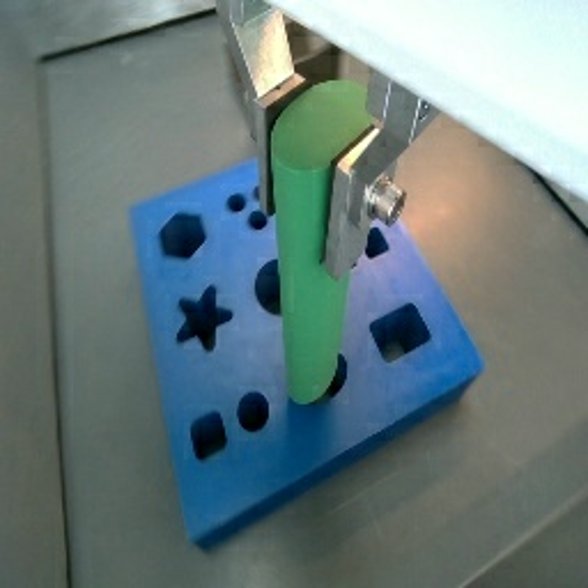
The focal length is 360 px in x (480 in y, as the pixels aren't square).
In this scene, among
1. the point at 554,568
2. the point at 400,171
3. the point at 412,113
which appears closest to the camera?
the point at 412,113

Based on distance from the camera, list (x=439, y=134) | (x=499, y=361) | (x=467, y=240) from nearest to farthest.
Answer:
(x=499, y=361)
(x=467, y=240)
(x=439, y=134)

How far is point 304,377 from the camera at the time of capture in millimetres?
221

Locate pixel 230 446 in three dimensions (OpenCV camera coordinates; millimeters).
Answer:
(-38, 77, 245)

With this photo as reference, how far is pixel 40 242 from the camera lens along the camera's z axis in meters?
0.37

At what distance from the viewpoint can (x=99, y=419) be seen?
303 millimetres

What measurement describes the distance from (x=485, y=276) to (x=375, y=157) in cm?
30.7

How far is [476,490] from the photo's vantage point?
280 millimetres

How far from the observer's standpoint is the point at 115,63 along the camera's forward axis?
521mm

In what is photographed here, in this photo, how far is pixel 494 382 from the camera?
0.32m

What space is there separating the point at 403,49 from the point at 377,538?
0.26 meters

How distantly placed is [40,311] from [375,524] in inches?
12.80

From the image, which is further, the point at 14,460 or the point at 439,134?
the point at 439,134

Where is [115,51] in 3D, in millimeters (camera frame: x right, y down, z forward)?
(-256, -275, 533)

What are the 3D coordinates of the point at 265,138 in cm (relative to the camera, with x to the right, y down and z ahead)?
(-0.8, -4.5, 13.6)

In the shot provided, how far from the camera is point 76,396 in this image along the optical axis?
0.31 metres

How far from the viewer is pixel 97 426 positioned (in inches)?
11.83

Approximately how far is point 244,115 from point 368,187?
397 mm

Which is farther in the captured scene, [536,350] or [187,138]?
[187,138]

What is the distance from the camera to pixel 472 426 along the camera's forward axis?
301 millimetres

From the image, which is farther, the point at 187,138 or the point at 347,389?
the point at 187,138

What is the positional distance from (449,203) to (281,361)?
0.26 m

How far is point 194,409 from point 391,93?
8.31 inches
